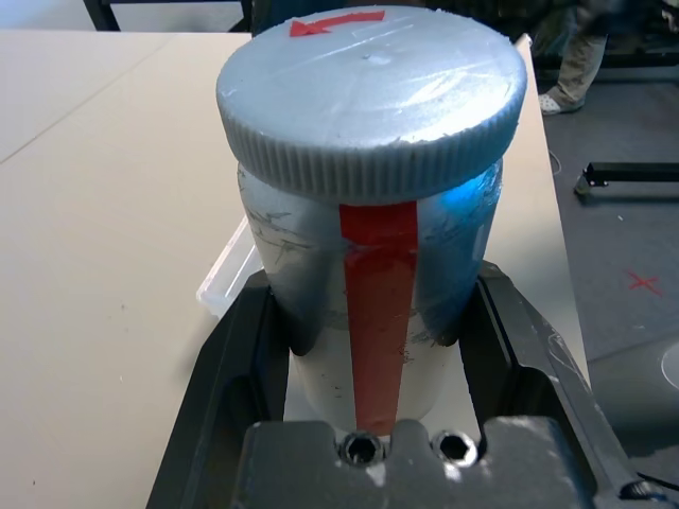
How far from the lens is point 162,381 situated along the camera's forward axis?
0.249m

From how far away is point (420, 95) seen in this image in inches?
2.59

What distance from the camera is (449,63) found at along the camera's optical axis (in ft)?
0.237

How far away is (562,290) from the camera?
293 millimetres

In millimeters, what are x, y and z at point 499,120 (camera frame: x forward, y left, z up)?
(63, -24, 21)

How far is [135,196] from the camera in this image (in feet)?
1.235

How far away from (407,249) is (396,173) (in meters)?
0.017

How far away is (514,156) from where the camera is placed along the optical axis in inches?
16.09

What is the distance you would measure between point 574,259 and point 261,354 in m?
1.204

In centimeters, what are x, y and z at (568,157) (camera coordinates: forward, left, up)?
(141.8, -77.6, 34.3)

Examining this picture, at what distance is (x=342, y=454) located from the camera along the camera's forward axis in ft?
0.206

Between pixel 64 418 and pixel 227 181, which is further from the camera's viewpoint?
pixel 227 181

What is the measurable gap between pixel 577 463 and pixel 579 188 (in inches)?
55.12

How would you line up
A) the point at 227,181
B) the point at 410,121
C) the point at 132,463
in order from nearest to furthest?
the point at 410,121
the point at 132,463
the point at 227,181

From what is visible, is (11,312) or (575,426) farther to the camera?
(11,312)

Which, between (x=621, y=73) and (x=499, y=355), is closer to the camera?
(x=499, y=355)

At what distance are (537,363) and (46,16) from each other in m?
2.093

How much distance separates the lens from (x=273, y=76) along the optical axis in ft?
0.238

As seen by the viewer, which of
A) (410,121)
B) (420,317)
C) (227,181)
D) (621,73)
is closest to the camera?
(410,121)

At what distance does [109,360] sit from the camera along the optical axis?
0.853 feet

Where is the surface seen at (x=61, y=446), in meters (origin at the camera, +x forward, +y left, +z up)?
(0.223, 0.151, -0.102)

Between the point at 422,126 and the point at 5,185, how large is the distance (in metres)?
0.467

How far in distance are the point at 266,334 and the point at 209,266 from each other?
0.235 m
